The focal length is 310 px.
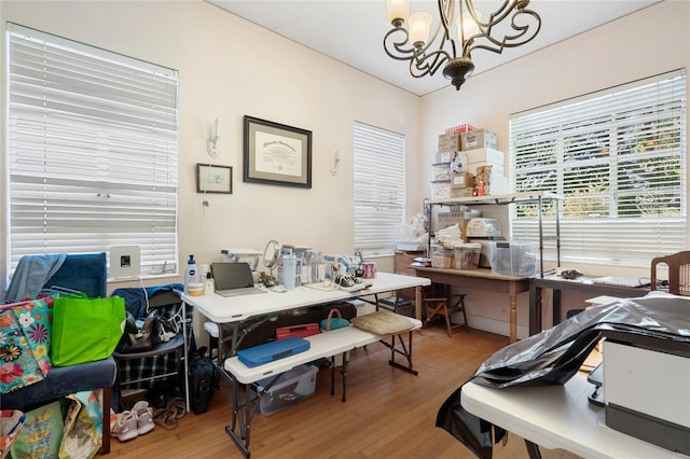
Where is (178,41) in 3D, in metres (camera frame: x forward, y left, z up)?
(2.53, 1.34, 1.51)

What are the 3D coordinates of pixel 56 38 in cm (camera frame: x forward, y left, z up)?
(209, 192, 127)

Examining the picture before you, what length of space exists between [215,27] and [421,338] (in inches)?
143

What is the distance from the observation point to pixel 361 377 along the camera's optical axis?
2.62 m

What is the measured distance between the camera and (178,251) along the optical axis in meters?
2.54

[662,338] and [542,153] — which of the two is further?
[542,153]

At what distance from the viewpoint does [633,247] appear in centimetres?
280

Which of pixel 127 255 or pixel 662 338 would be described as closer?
pixel 662 338

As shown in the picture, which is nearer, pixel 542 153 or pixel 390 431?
pixel 390 431

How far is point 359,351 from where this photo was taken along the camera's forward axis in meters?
3.20

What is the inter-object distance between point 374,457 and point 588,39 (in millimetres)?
3982

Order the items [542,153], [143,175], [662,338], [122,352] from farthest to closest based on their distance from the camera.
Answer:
1. [542,153]
2. [143,175]
3. [122,352]
4. [662,338]

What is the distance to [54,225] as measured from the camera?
2094mm

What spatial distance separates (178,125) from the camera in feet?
8.33

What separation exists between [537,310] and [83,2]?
14.7ft

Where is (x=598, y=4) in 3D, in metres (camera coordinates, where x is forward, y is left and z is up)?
(2.67, -2.15, 1.91)

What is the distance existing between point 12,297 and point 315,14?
3.00 metres

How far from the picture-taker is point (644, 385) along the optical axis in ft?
2.12

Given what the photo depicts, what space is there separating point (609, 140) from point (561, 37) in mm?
1136

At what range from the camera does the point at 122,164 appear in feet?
7.67

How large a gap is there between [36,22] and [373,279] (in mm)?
2921

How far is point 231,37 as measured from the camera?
2.79 m

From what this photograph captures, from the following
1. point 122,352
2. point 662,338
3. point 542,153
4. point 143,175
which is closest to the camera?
point 662,338
